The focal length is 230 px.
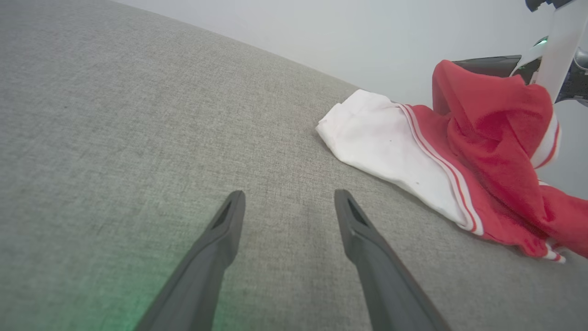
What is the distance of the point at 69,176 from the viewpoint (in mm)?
97

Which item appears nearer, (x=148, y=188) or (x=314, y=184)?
(x=148, y=188)

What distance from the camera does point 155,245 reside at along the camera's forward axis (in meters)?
0.09

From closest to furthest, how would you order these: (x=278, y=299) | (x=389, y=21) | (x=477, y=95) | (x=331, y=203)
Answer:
(x=278, y=299) < (x=331, y=203) < (x=477, y=95) < (x=389, y=21)

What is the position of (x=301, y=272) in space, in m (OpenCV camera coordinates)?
(0.004, 0.052, 0.102)

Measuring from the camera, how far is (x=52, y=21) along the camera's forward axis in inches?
7.19

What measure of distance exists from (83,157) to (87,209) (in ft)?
0.10

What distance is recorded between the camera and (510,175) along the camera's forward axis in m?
0.17

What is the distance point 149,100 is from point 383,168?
168 millimetres

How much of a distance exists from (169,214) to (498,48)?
653 mm

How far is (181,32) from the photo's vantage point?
0.24 meters

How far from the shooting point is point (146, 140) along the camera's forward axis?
4.83 inches

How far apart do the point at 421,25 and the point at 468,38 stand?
0.11m

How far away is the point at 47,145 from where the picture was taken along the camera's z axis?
0.338ft

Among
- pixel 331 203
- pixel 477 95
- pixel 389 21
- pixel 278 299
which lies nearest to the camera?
pixel 278 299

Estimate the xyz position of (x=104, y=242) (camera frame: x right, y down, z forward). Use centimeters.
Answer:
(-7.4, 3.3, 8.5)

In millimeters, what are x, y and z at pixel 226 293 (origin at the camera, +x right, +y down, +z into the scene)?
(-27, 53, 88)

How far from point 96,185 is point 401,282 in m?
0.12

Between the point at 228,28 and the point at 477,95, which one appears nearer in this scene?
the point at 477,95

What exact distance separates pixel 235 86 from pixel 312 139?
81 mm

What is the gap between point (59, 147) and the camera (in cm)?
10.4

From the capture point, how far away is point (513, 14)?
0.41 metres

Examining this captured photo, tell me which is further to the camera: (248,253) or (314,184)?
(314,184)
